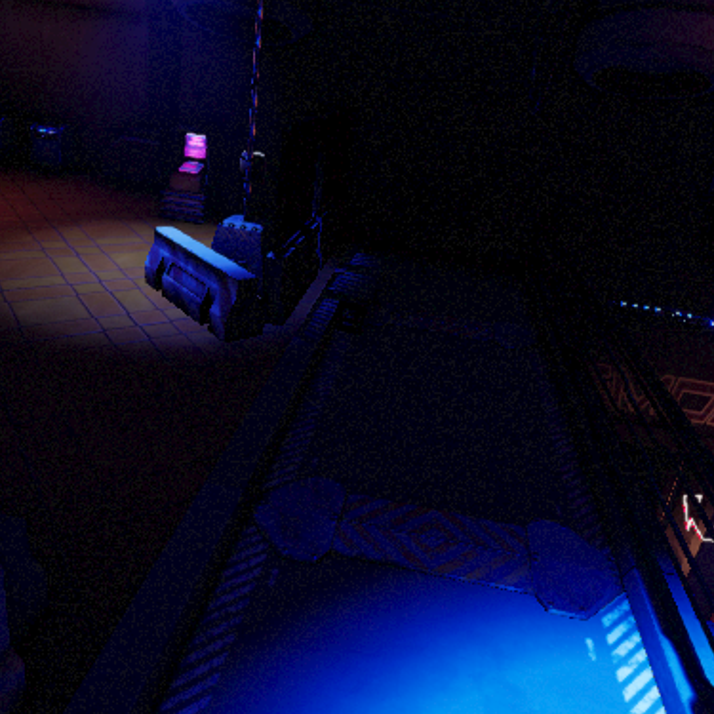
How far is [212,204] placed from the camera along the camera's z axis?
1372cm

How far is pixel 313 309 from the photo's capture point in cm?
945

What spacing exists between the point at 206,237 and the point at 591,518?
29.9 feet

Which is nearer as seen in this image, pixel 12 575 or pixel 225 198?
pixel 12 575

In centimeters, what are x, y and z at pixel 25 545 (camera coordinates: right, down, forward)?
(-199, 110, 386)

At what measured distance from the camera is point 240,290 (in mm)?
7915

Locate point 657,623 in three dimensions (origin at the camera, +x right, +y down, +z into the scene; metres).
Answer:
(2.28, 1.98, 4.80)

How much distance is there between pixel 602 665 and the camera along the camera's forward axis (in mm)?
4597

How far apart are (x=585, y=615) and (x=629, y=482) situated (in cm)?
192

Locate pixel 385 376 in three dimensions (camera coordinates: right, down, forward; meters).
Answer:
(0.38, 0.21, 8.10)

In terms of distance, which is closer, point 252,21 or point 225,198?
point 252,21

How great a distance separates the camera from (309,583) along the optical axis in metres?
4.93

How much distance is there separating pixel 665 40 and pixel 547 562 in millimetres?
7943

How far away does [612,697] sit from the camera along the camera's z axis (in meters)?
4.38

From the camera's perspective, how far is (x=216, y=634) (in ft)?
14.6

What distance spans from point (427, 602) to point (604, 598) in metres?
1.47

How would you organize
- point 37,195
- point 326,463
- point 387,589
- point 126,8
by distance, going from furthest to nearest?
point 126,8, point 37,195, point 326,463, point 387,589

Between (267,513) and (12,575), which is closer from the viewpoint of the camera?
(12,575)

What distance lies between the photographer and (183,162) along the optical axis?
42.8ft

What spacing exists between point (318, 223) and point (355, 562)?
266 inches

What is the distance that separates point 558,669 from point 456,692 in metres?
0.80

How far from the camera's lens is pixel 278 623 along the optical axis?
4.58 m

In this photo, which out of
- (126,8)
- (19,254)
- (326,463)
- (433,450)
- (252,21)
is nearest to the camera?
(326,463)
